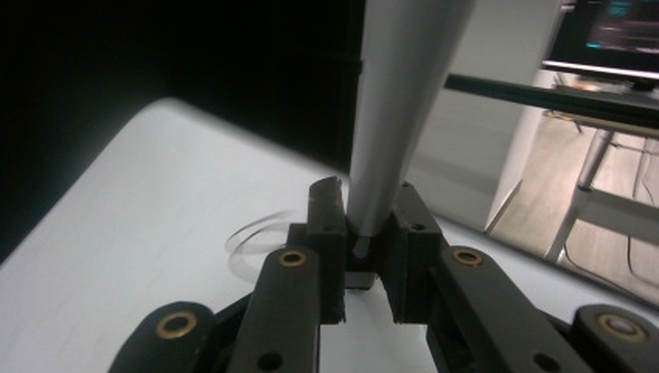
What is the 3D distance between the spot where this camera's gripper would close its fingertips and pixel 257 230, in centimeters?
5.4

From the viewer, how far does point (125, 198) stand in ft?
0.633

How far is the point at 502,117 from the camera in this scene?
1.368 meters

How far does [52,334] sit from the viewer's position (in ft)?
0.534

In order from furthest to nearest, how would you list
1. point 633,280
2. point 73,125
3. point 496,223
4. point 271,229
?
point 496,223
point 633,280
point 73,125
point 271,229

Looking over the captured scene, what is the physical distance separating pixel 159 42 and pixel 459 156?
49.03 inches

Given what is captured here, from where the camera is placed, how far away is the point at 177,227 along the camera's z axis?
165 millimetres

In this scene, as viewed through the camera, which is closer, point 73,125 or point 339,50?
point 73,125

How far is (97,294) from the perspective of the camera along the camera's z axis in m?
0.164

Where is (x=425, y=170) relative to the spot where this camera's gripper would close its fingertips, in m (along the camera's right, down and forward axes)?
(0.460, -0.084, 1.535)

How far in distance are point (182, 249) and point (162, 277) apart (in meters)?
0.015

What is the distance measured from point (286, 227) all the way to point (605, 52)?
4.768 feet

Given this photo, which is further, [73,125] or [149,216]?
[73,125]

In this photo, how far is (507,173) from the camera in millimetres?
1573

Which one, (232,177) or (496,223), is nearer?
(232,177)

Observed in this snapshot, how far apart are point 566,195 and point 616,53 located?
1.250m

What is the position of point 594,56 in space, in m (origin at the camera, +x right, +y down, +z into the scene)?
(0.912, -0.445, 1.151)

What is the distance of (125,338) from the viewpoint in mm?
145

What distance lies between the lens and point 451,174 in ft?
5.215

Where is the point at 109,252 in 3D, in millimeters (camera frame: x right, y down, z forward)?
(-115, 35, 176)

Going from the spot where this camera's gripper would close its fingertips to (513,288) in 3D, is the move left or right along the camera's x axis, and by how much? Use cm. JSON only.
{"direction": "right", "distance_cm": 2.5}

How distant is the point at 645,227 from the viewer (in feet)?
4.033

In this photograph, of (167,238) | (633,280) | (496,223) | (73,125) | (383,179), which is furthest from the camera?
(496,223)

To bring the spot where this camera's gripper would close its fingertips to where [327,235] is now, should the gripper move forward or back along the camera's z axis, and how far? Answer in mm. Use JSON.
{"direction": "back", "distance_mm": 35}

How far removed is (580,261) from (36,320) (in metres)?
1.926

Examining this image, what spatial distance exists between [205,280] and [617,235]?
6.626ft

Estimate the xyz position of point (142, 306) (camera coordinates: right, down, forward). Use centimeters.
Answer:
(-8.3, 5.4, 15.0)
